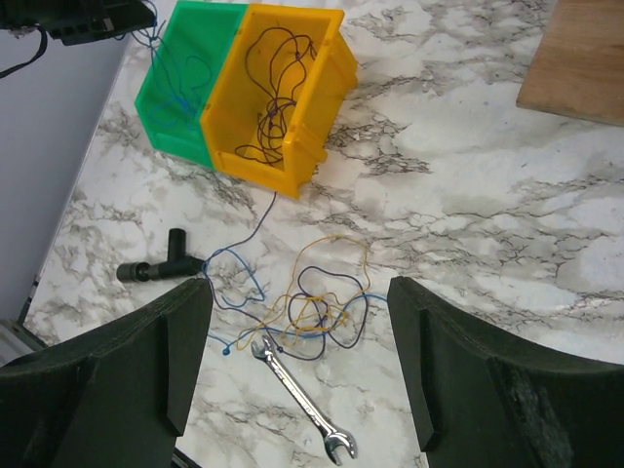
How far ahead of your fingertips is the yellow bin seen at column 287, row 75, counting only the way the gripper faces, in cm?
Approx. 36.5 centimetres.
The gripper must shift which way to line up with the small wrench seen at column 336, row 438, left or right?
Right.
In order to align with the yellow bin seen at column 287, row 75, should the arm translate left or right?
Left.
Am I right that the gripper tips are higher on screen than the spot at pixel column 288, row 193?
No.
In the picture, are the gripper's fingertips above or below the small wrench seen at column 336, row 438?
Above.
